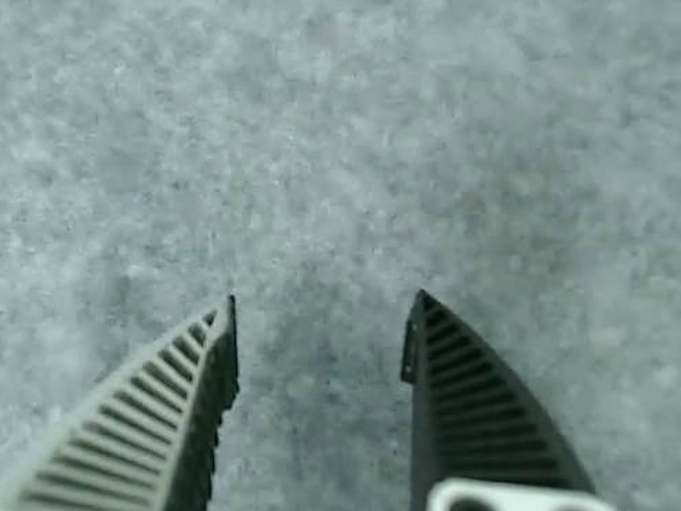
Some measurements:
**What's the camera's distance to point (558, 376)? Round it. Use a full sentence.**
Point (558, 376) appears at a camera distance of 6 in.

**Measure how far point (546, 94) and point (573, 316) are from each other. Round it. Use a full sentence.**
Measured in 3D, the distance from point (546, 94) to point (573, 316) is 2 in.

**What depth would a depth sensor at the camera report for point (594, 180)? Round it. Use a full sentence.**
In this image, the depth of point (594, 180) is roughly 7 in.

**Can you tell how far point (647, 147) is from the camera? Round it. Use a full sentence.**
Along the camera's viewing axis, point (647, 147) is 7 in out.

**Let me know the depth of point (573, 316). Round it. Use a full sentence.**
The estimated depth of point (573, 316) from the camera is 6 in.

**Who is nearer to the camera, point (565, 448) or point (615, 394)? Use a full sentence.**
When point (565, 448) and point (615, 394) are compared by distance to the camera, the closer is point (565, 448).

